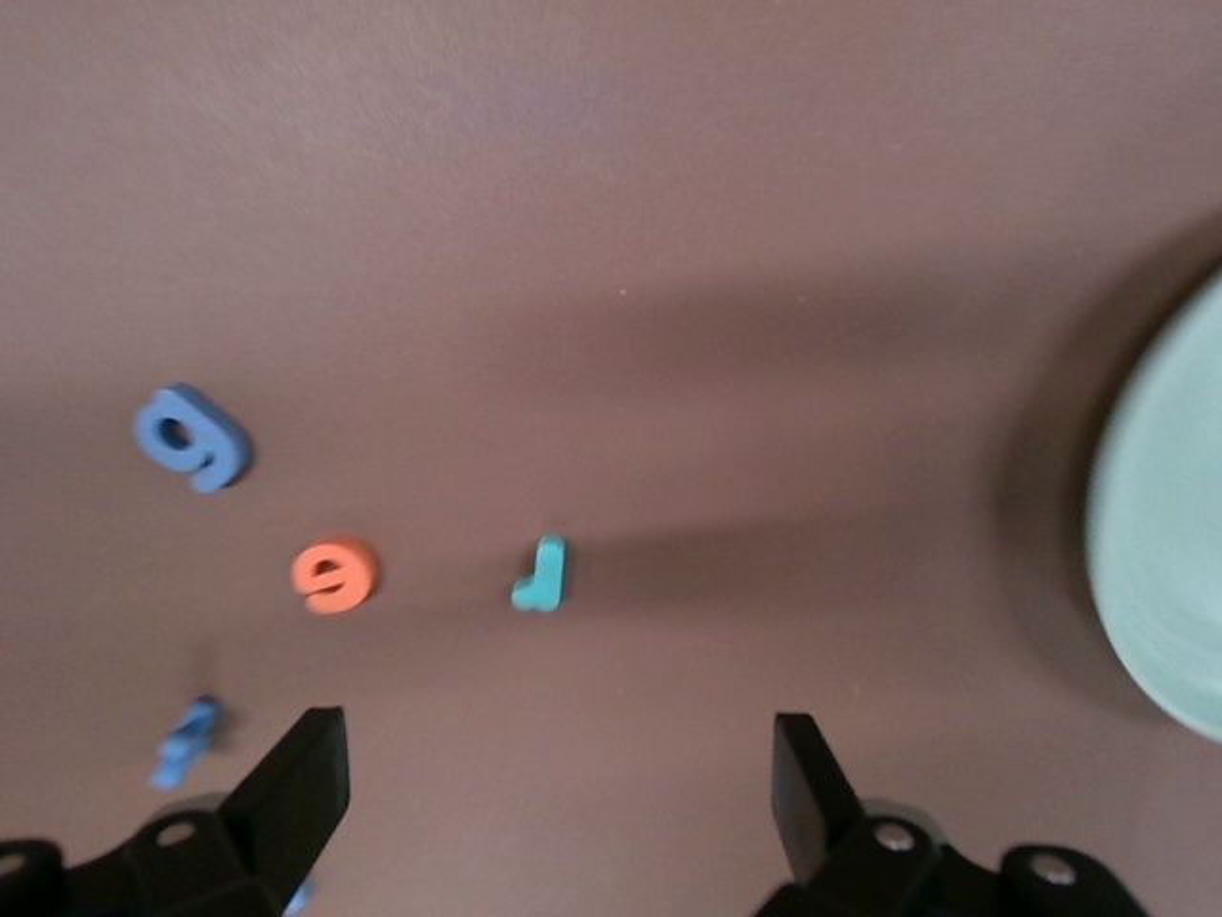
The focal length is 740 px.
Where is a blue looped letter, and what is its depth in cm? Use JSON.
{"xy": [180, 428], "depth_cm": 24.0}
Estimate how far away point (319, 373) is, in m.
0.24
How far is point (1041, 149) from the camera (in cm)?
21.6
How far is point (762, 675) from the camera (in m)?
0.27
